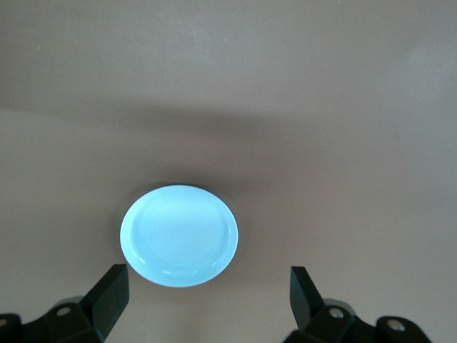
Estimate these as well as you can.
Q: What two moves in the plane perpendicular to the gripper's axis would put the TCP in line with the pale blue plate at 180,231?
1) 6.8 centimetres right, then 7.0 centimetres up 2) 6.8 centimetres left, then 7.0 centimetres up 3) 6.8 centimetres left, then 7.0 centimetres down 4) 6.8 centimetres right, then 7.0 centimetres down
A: 3)
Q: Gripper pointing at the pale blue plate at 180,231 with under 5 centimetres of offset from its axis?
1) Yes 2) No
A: 2)
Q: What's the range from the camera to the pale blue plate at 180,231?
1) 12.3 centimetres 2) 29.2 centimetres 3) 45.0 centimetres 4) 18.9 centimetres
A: 3)
